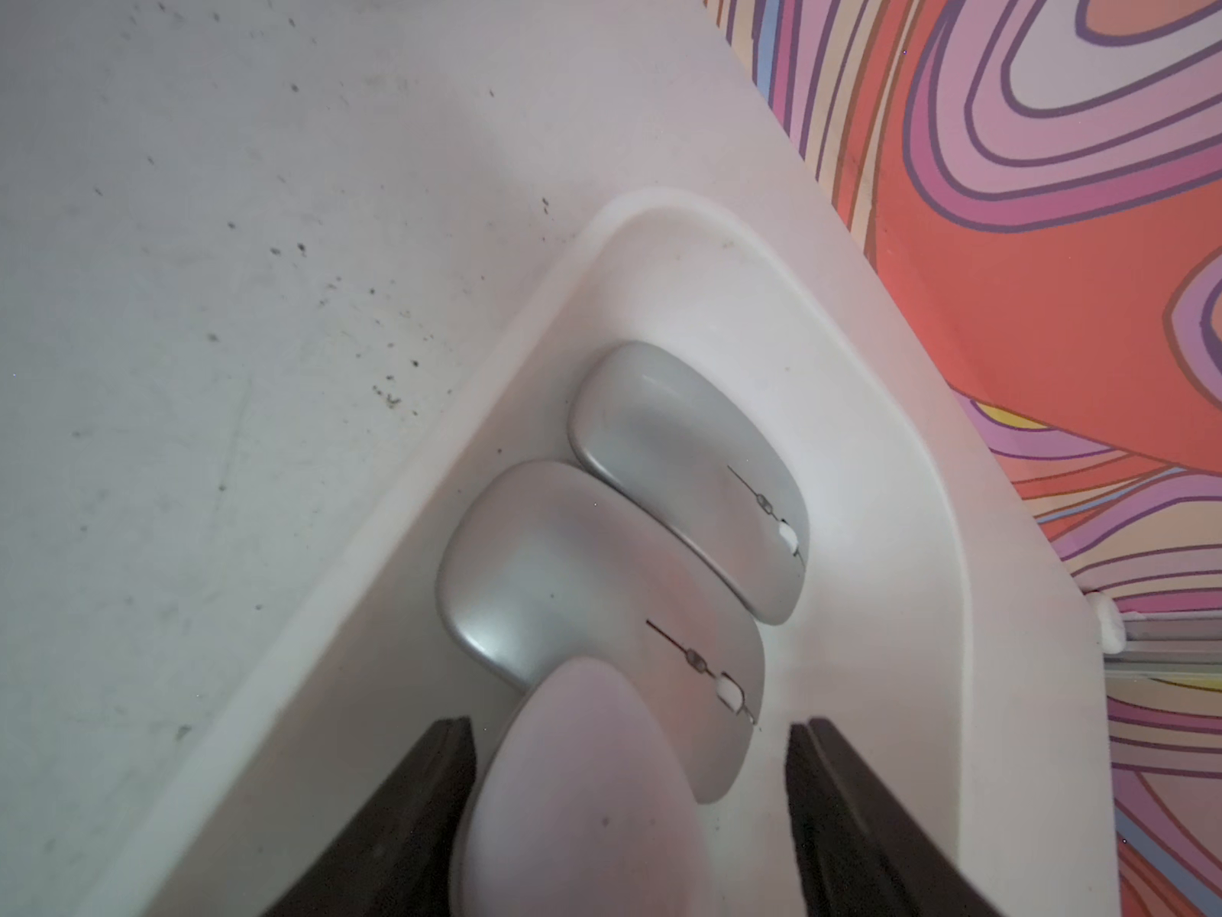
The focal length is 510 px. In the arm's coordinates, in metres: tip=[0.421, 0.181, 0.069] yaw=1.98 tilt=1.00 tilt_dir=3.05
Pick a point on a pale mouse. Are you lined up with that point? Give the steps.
Pale mouse: pixel (577, 795)
Going straight down, the gripper lands at: (516, 724)
Error right in the picture ≈ -0.017 m, ignoring height (the point only appears right of the landing spot because of the viewpoint)
Error up in the picture ≈ -0.005 m
Picture right, in the arm's axes = (cos(yaw), sin(yaw)) = (cos(1.98), sin(1.98)) = (-0.398, 0.917)
Picture up, in the arm's axes = (-sin(yaw), cos(yaw)) = (-0.917, -0.398)
Move = error right * picture right + error up * picture up = -0.017 * (-0.398, 0.917) + (-0.005) * (-0.917, -0.398) = (0.011, -0.014) m
Target = tip + move = (0.421, 0.181) + (0.011, -0.014) = (0.432, 0.167) m
Length of the move = sqrt(0.011^2 + (-0.014)^2) = 0.018 m
Lined up (within 0.02 m)? 0.018 < 0.02, so yes
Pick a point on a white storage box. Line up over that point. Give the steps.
White storage box: pixel (647, 230)
Going straight down, the gripper lands at: (516, 724)
Error right in the picture ≈ 0.000 m
Error up in the picture ≈ 0.116 m
Picture right, in the arm's axes = (cos(yaw), sin(yaw)) = (cos(1.98), sin(1.98)) = (-0.398, 0.917)
Picture up, in the arm's axes = (-sin(yaw), cos(yaw)) = (-0.917, -0.398)
Move = error right * picture right + error up * picture up = 0.000 * (-0.398, 0.917) + 0.116 * (-0.917, -0.398) = (-0.106, -0.046) m
Target = tip + move = (0.421, 0.181) + (-0.106, -0.046) = (0.315, 0.135) m
Length of the move = sqrt((-0.106)^2 + (-0.046)^2) = 0.116 m
Already lined up (within 0.02 m)? 0.116 >= 0.02, so no
